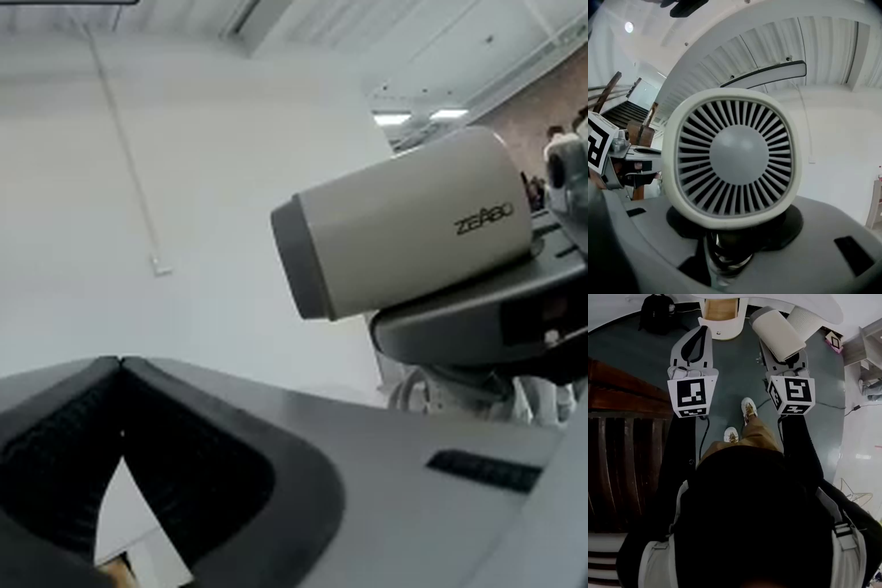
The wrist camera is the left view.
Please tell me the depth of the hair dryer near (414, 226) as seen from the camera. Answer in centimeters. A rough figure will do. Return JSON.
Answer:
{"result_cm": 15}
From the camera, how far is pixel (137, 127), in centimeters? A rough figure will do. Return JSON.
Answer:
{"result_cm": 125}
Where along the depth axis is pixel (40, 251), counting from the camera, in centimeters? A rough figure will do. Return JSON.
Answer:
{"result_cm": 96}
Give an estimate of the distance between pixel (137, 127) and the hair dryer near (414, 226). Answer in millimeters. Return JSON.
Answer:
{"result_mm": 1462}
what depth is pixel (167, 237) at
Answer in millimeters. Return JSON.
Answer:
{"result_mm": 1273}
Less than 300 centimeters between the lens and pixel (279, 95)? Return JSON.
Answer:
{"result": true}
